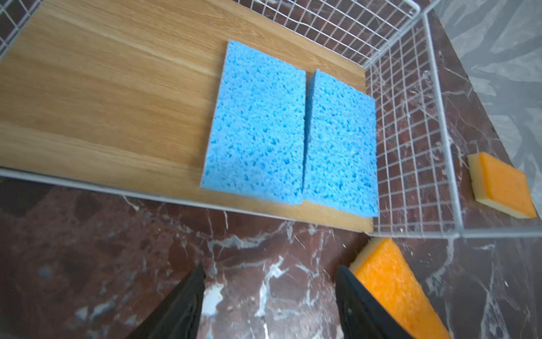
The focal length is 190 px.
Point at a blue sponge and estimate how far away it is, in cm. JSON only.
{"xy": [255, 149], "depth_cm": 14.5}
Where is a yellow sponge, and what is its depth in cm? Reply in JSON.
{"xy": [490, 172], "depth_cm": 28.3}
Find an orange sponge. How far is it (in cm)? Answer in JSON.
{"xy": [379, 267], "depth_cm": 16.9}
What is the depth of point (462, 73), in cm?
38.1
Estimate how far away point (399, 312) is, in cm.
16.5
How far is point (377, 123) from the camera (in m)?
0.207
